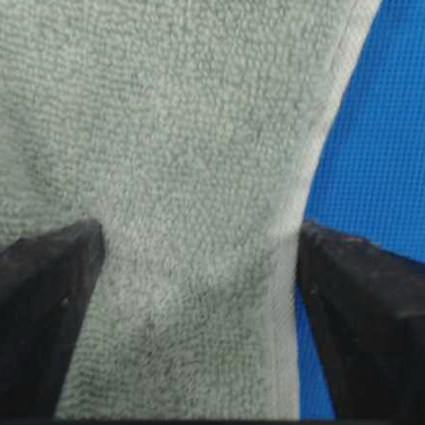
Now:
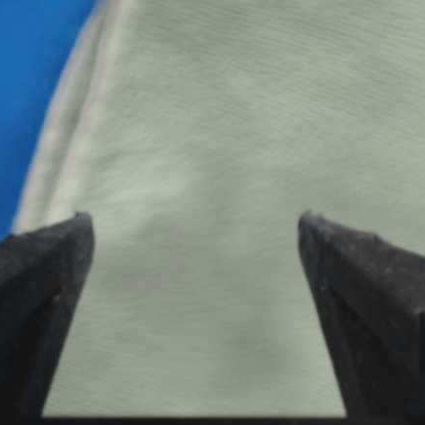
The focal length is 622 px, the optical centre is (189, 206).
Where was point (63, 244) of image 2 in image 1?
on the gripper
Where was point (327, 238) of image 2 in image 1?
on the gripper
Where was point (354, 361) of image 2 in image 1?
on the gripper
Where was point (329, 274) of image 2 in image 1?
on the gripper
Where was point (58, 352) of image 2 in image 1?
on the gripper
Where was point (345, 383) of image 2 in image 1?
on the gripper
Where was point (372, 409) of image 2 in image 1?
on the gripper
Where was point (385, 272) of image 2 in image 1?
on the gripper
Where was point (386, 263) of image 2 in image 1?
on the gripper
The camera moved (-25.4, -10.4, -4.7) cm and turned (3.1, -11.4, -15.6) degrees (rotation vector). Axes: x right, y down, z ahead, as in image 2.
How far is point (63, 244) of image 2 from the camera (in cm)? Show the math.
Match in image 1: it moves with the camera, so can't triangulate
Depth ≈ 13.9 cm
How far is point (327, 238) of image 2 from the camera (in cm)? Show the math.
Match in image 1: it moves with the camera, so can't triangulate
Depth ≈ 13.7 cm
